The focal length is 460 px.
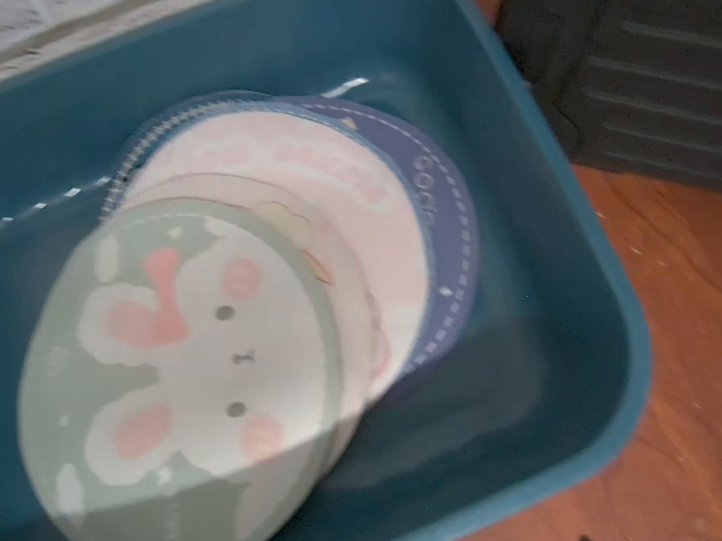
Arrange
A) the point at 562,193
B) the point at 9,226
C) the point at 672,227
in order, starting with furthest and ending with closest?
1. the point at 9,226
2. the point at 672,227
3. the point at 562,193

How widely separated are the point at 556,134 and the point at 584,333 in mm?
96

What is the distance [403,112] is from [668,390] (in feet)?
0.681

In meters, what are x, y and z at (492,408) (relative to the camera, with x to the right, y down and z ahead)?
(0.067, 0.067, 0.236)

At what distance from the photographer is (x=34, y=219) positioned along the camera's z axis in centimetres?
29.2

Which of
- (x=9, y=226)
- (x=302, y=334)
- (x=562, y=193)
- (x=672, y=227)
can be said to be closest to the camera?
(x=562, y=193)

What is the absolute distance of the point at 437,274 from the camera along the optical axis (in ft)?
0.831

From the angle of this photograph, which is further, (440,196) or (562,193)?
(440,196)

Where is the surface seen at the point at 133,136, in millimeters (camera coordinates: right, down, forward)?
(-137, -75, 279)

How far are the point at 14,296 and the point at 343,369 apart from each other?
216mm

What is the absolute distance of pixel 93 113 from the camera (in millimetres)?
259

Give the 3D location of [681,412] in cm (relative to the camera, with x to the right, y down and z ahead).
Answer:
(16.0, 6.7, 23.2)

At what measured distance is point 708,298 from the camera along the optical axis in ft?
0.817

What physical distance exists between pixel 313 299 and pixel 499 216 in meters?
0.112

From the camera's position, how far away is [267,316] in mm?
238

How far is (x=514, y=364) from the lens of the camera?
0.793 feet

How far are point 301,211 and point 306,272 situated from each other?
37 millimetres

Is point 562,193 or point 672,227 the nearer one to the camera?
point 562,193

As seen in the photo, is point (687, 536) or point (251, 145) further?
point (251, 145)

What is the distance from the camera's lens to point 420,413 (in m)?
0.238

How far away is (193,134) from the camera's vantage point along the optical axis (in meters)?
0.278

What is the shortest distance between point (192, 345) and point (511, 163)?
7.25 inches

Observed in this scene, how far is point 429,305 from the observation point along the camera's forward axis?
0.244m
